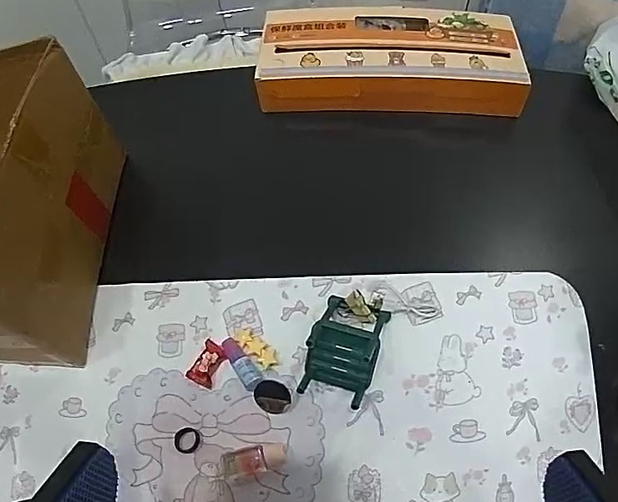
**Question:** If you stretched a string from the black table near <367, 192> straight to the orange carton near <392, 62>, how long would it be?
(a) 34.4 centimeters (b) 8.3 centimeters (c) 16.9 centimeters (d) 70.0 centimeters
**Answer:** (c)

**Question:** Which is farther from the spot the photo was taken from, point <488, 315> or the orange carton near <392, 62>?
(a) the orange carton near <392, 62> (b) point <488, 315>
**Answer:** (a)

**Question:** Is point <439, 489> nearer the camera than point <301, 171>, or is it the reverse?
(a) point <439, 489> (b) point <301, 171>
**Answer:** (a)

**Question:** Depth to the black table near <367, 192>, please.
(a) 100.5 centimeters (b) 60.0 centimeters (c) 168.1 centimeters
**Answer:** (b)

**Question:** How far do you reckon point <488, 315> is from point <467, 230>?
(a) 14.9 centimeters (b) 10.4 centimeters
**Answer:** (b)

